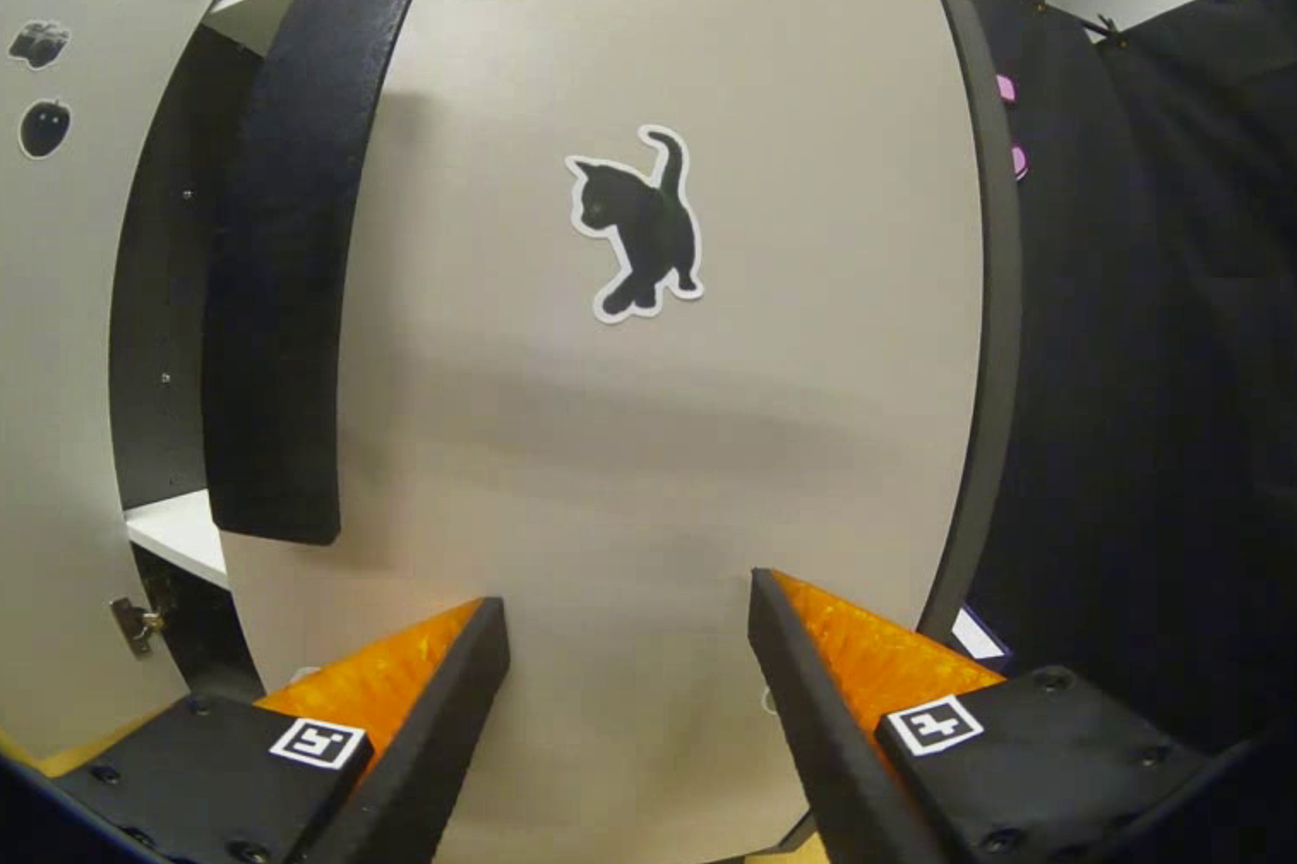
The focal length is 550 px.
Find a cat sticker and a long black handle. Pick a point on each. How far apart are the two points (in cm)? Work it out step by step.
Cat sticker: pixel (627, 206), depth ≈ 13.6 cm
Long black handle: pixel (292, 438), depth ≈ 10.7 cm
Gap across the image ≈ 9.9 cm
Depth gap = 13.6 - 10.7 = 2.9 cm
Total distance = √(gap across the image² + depth gap²) = √(9.9² + 2.9²) = 10.3 cm
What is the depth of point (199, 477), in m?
0.354
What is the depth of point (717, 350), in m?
0.141
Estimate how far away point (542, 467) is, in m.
0.138
